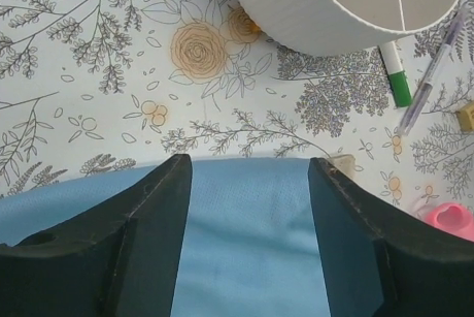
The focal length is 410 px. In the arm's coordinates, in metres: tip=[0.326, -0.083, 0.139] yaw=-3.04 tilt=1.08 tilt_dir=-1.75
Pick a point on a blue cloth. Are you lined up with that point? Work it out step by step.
Blue cloth: at (250, 298)
Going straight down, the gripper lands at: (163, 166)
Error right in the image ≈ 0.053 m
Error up in the image ≈ -0.082 m
Image right, in the arm's axes = (cos(yaw), sin(yaw)) = (cos(-3.04), sin(-3.04)) = (-0.995, -0.101)
Image up, in the arm's axes = (-sin(yaw), cos(yaw)) = (0.101, -0.995)
Move = error right * image right + error up * image up = 0.053 * (-0.995, -0.101) + (-0.082) * (0.101, -0.995) = (-0.061, 0.076) m
Goal = tip + move = (0.326, -0.083) + (-0.061, 0.076) = (0.265, -0.007) m
Length of the move = sqrt((-0.061)^2 + 0.076^2) = 0.097 m
Lined up (within 0.02 m)? 0.097 >= 0.02, so no
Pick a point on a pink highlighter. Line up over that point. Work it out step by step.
Pink highlighter: at (451, 218)
Going straight down, the gripper lands at: (163, 166)
Error right in the image ≈ 0.234 m
Error up in the image ≈ -0.041 m
Image right, in the arm's axes = (cos(yaw), sin(yaw)) = (cos(-3.04), sin(-3.04)) = (-0.995, -0.101)
Image up, in the arm's axes = (-sin(yaw), cos(yaw)) = (0.101, -0.995)
Move = error right * image right + error up * image up = 0.234 * (-0.995, -0.101) + (-0.041) * (0.101, -0.995) = (-0.237, 0.017) m
Goal = tip + move = (0.326, -0.083) + (-0.237, 0.017) = (0.089, -0.066) m
Length of the move = sqrt((-0.237)^2 + 0.017^2) = 0.238 m
Lined up before moving (within 0.02 m)? 0.238 >= 0.02, so no
